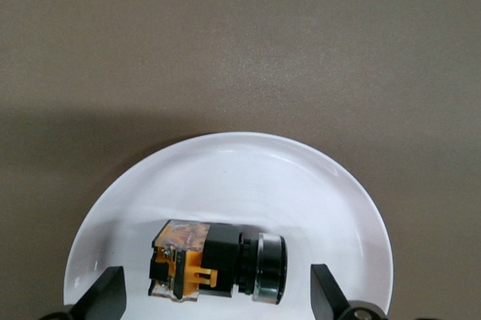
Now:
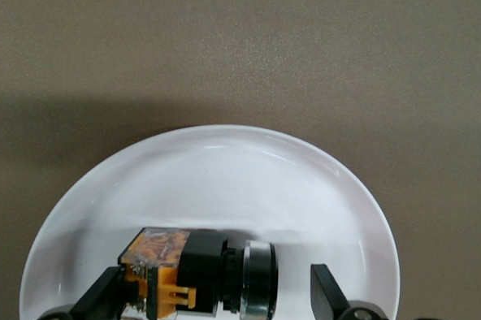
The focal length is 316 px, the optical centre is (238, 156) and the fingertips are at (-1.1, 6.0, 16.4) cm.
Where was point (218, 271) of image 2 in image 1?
[236, 257]
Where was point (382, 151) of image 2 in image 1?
[377, 157]
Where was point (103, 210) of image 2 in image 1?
[135, 205]
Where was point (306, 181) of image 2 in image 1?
[312, 183]
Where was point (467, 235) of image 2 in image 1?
[454, 234]
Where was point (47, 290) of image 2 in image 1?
[86, 272]
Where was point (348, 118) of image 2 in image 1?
[348, 128]
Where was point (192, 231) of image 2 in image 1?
[212, 224]
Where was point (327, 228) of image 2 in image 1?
[329, 225]
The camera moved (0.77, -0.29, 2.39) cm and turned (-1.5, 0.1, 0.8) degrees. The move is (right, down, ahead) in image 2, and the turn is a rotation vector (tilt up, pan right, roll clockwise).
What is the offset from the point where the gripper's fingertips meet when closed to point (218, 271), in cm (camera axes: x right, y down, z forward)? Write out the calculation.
Match in image 1: (236, 257)
Lens distortion: small
Corrected for the turn = (236, 257) rotated by (1.5, -0.1, -0.8) degrees = (237, 248)
Shift in y = 248 − 271 = -23 px
Pixels from centre = 248 − 156 = 92 px
Depth = (focal length × move down − pixels from centre × move ahead) / shift = (316 × (-0.29) − 92 × 2.39) / (-23) = (-91.64 − 219.88) / (-23) = -311.52 / (-23) = 13.5 cm
Right of the camera = (x − centre x) × depth / focal length = (218 − 238) × 13.5 / 316 = -0.9 cm
Down from the camera = (y − centre y) × depth / focal length = (271 − 156) × 13.5 / 316 = 4.9 cm
Offset = (right, down, depth) − fingertips = (-0.9, 4.9, 13.5) − (-1.1, 6.0, 16.4) = (0.2, -1.1, -2.9) cm
Between the fingers? maybe
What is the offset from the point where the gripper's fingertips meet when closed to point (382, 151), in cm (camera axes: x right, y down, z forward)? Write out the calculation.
Match in image 1: (377, 157)
Lens distortion: small
Corrected for the turn = (377, 157) rotated by (1.5, -0.1, -0.8) degrees = (376, 147)
Shift in x = 376 − 382 = -6 px, too small to triangulate
Estimated depth ≈ 16.8 cm
Right of the camera = (x − centre x) × depth / focal length = (382 − 238) × 16.8 / 316 = 7.7 cm
Down from the camera = (y − centre y) × depth / focal length = (151 − 156) × 16.8 / 316 = -0.3 cm
Offset = (right, down, depth) − fingertips = (7.7, -0.3, 16.8) − (-1.1, 6.0, 16.4) = (8.8, -6.3, 0.4) cm
Between the fingers? no
